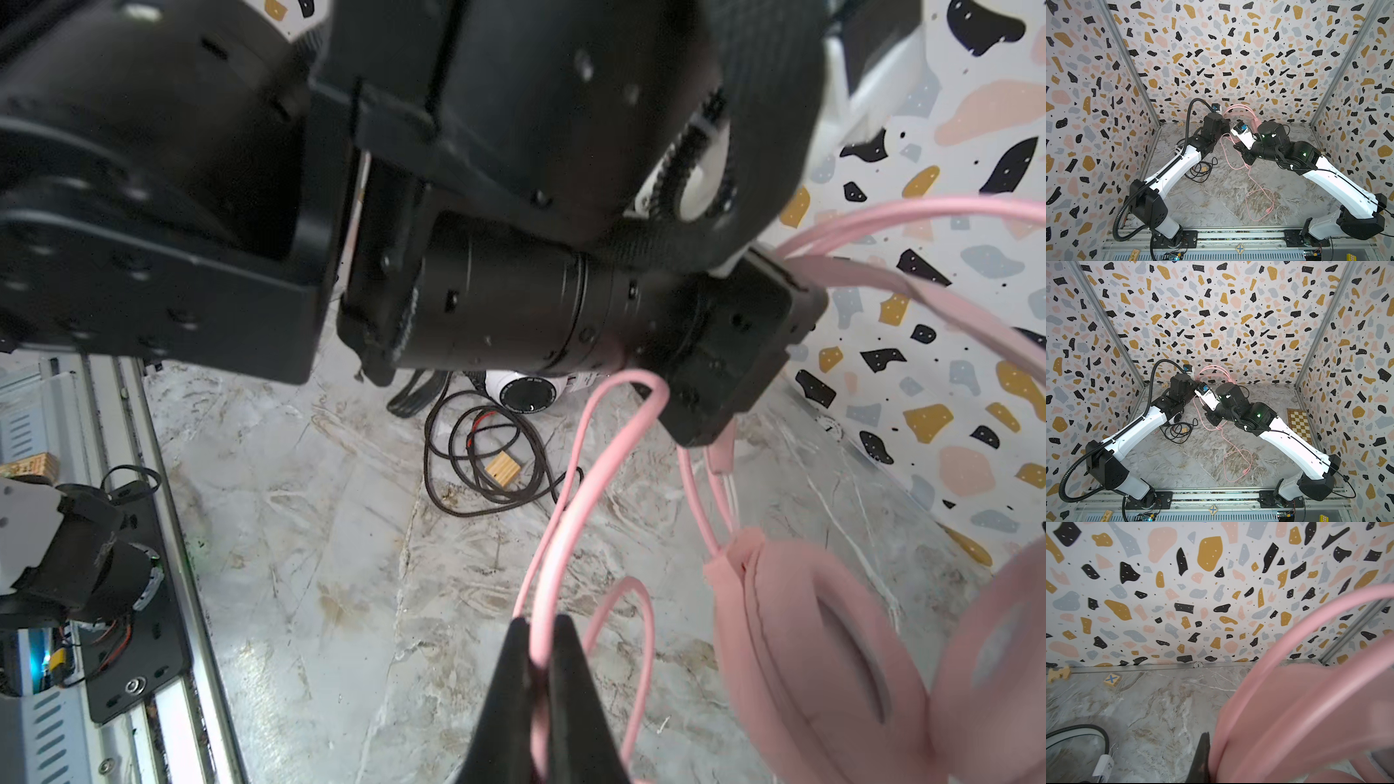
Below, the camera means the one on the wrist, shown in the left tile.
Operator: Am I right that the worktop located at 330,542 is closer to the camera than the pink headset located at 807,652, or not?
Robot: no
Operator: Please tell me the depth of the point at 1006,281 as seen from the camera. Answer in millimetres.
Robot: Roughly 395 mm from the viewpoint.
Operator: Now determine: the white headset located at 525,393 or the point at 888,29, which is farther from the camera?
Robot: Looks like the white headset located at 525,393.
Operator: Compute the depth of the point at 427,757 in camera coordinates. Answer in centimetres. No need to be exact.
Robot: 38 cm.
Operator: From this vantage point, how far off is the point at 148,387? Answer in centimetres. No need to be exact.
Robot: The point at 148,387 sits about 55 cm away.
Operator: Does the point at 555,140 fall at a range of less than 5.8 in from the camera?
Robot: yes
